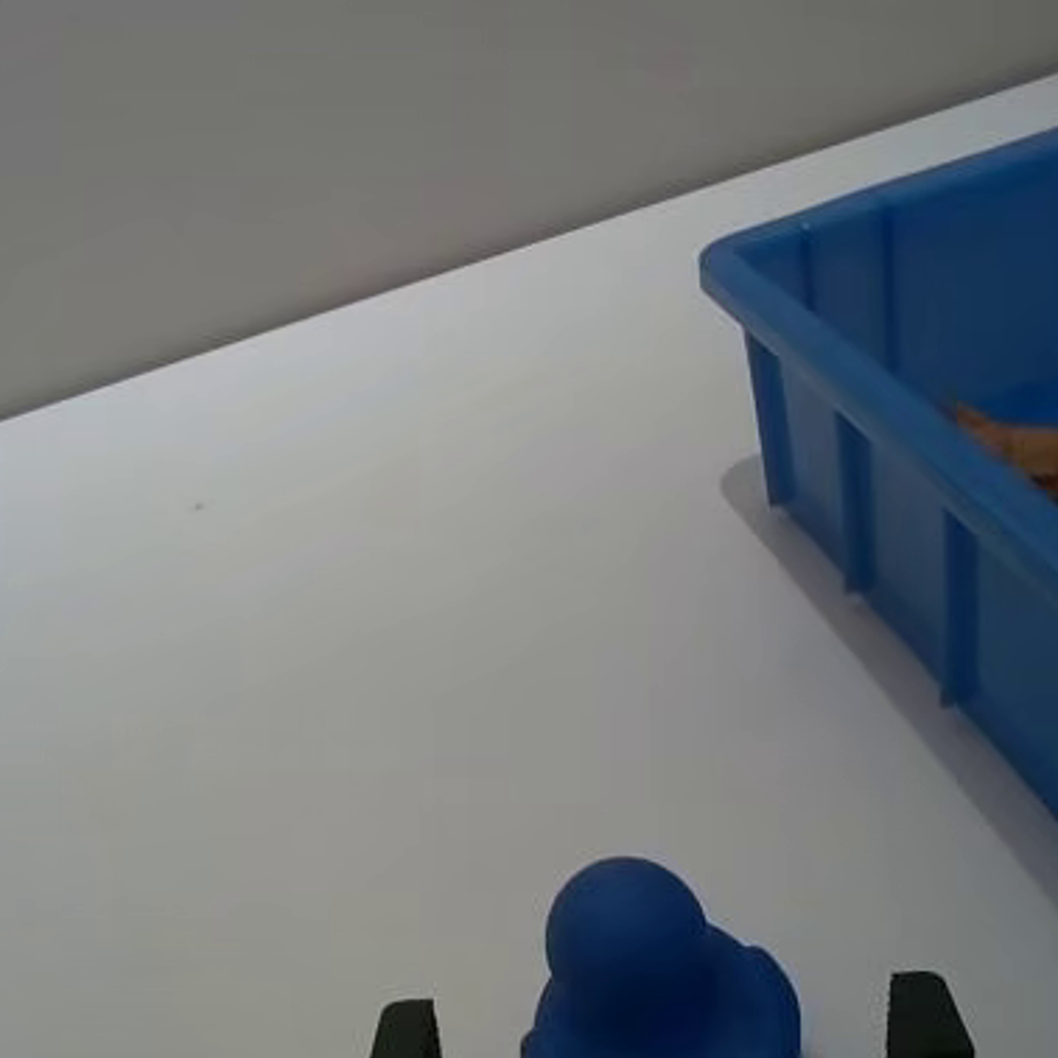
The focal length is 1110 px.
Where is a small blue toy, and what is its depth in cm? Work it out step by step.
Pixel: (664, 1039)
Opposite edges: (537, 1002), (798, 1055)
Size in pixels = √((798 - 537)² + (1055 - 1002)²) = 266 px
Actual size ≈ 4.0 cm
Distance = focal length · actual size / size in pixels = 1110 · 4.0 / 266 = 16.7 cm
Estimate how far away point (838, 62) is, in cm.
50.6
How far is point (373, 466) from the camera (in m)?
0.36
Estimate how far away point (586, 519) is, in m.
0.32
